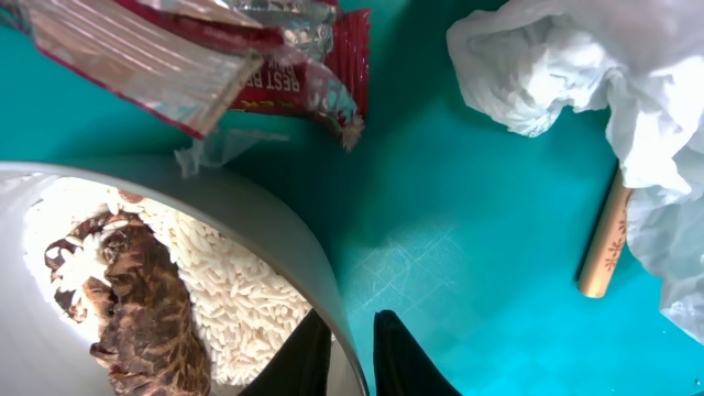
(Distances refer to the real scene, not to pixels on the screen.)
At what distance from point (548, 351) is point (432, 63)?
11.2 cm

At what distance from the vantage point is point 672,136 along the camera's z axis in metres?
0.074

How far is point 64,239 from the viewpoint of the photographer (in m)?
0.093

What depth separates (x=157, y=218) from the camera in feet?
0.314

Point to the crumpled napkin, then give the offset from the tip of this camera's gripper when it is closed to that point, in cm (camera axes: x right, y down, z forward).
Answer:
(583, 66), offset (4.9, -6.1, -2.2)

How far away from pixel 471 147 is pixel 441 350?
0.253 feet

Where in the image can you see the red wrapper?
(284, 81)

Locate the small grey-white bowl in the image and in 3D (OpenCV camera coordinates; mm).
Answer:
[253,238], at (-20, 8, 73)

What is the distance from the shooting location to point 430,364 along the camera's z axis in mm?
65

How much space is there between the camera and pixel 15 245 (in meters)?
0.103

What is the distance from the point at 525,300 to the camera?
0.122 metres

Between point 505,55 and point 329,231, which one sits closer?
point 505,55

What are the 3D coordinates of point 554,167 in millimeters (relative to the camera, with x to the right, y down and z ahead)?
(58, -9, 103)

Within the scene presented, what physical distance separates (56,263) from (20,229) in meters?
0.019

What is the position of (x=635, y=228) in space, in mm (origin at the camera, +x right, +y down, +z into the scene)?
(81, 8, 101)

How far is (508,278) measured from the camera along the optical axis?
4.67 inches

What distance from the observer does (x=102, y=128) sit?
0.103 m

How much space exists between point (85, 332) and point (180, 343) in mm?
42

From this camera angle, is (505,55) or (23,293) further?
(23,293)

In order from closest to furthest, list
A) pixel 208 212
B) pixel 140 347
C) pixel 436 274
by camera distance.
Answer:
1. pixel 208 212
2. pixel 140 347
3. pixel 436 274
